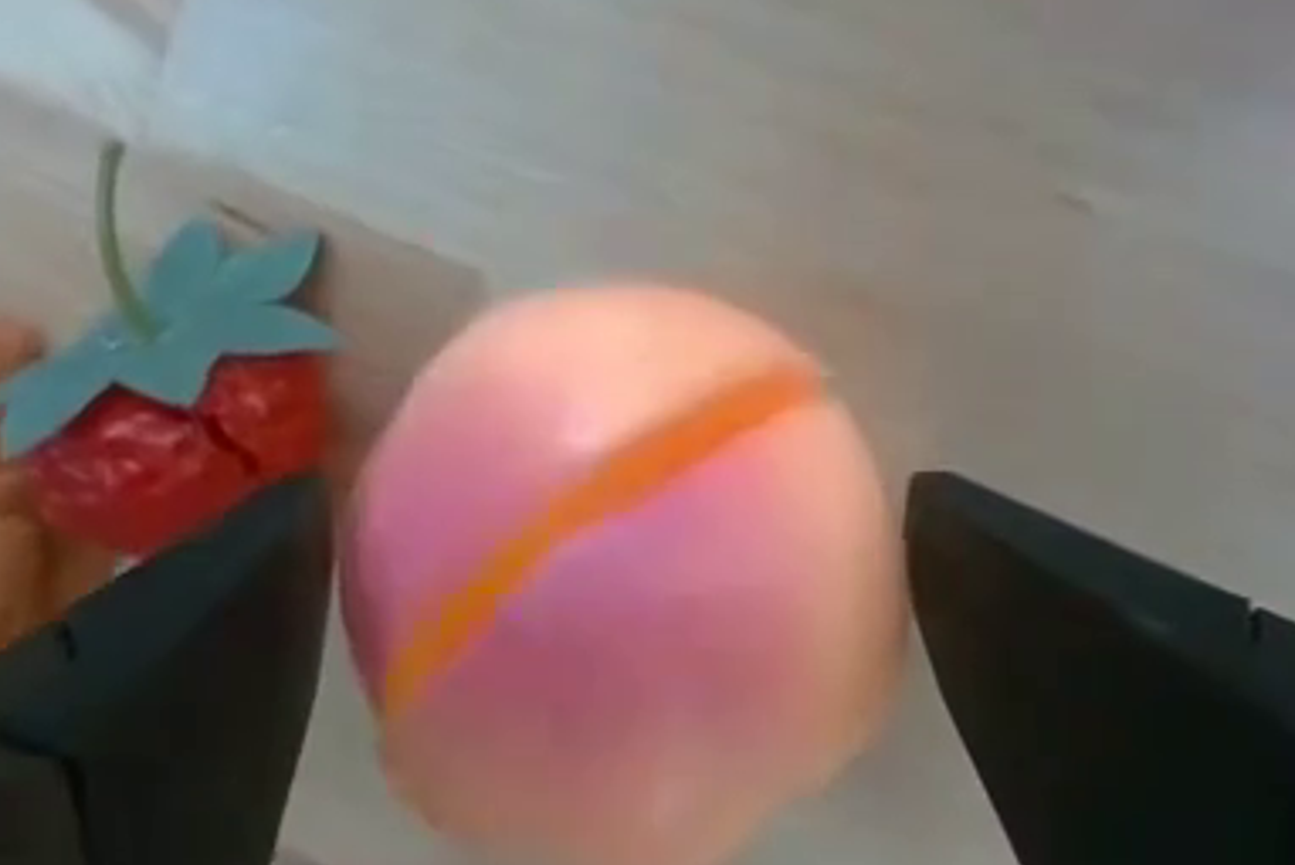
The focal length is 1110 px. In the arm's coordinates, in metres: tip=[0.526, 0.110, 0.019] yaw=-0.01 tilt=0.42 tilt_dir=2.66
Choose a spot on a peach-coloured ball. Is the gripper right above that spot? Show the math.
Peach-coloured ball: pixel (659, 697)
Spot straight below the gripper: (653, 520)
Gap right in the image ≈ 0.004 m
Gap up in the image ≈ -0.014 m
Image right, in the arm's axes = (cos(yaw), sin(yaw)) = (cos(-0.01), sin(-0.01)) = (1.000, -0.010)
Image up, in the arm's axes = (-sin(yaw), cos(yaw)) = (0.010, 1.000)
Move = gap right × image right + gap up × image up = 0.004 × (1.000, -0.010) + (-0.014) × (0.010, 1.000) = (0.004, -0.014) m
New position = tip + move = (0.526, 0.110) + (0.004, -0.014) = (0.530, 0.096) m
Length of the move = √(0.004² + (-0.014)²) = 0.015 m
Lined up (within 0.02 m)? 0.015 < 0.02, so yes
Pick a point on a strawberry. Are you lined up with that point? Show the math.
Strawberry: pixel (167, 415)
Spot straight below the gripper: (653, 520)
Gap right in the image ≈ -0.055 m
Gap up in the image ≈ 0.005 m
Image right, in the arm's axes = (cos(yaw), sin(yaw)) = (cos(-0.01), sin(-0.01)) = (1.000, -0.010)
Image up, in the arm's axes = (-sin(yaw), cos(yaw)) = (0.010, 1.000)
Move = gap right × image right + gap up × image up = -0.055 × (1.000, -0.010) + 0.005 × (0.010, 1.000) = (-0.055, 0.006) m
New position = tip + move = (0.526, 0.110) + (-0.055, 0.006) = (0.471, 0.116) m
Length of the move = √((-0.055)² + 0.006²) = 0.055 m
Lined up (within 0.02 m)? 0.055 ≥ 0.02, so no
